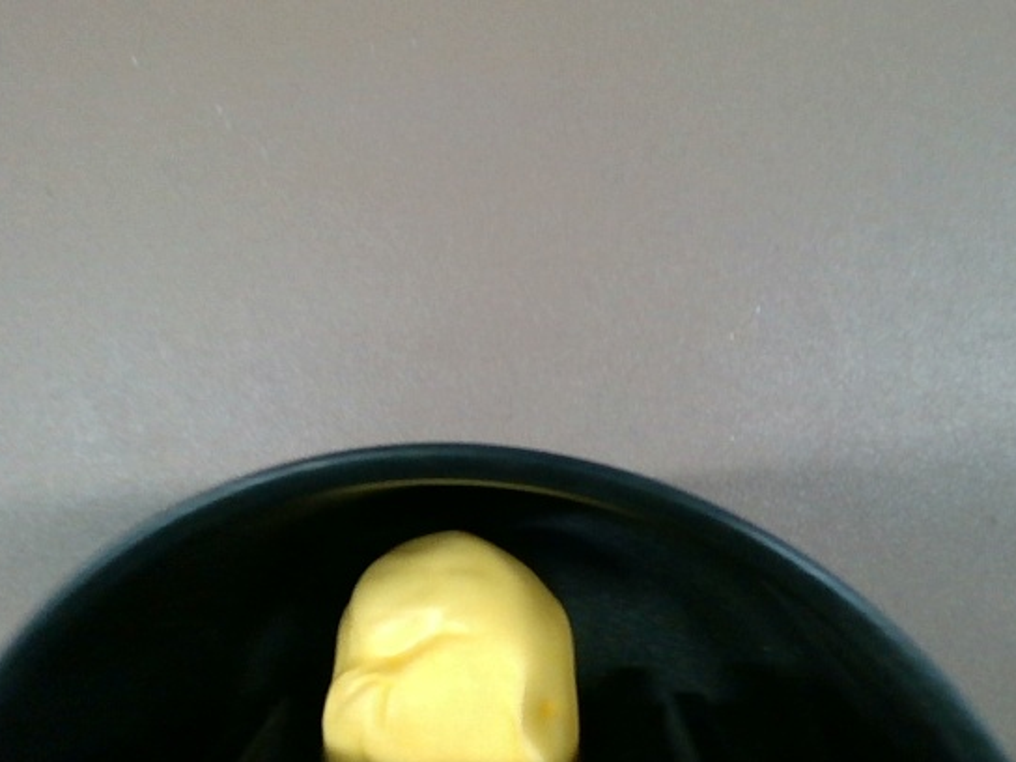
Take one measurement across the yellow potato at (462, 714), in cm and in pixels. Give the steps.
Real size ≈ 4.3 cm
Edge pixels: (323, 717), (577, 713)
Size in pixels = √((577 - 323)² + (717 - 713)²) = 254 px
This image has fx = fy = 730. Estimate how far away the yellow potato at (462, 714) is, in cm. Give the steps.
Distance = focal length · real size / size in pixels = 730 · 4.3 / 254 = 12.4 cm
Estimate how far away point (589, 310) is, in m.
0.177
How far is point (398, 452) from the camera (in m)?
0.103
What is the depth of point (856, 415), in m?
0.171
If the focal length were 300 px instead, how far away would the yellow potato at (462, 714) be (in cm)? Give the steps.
Distance = focal length · real size / size in pixels = 300 · 4.3 / 254 = 5.1 cm
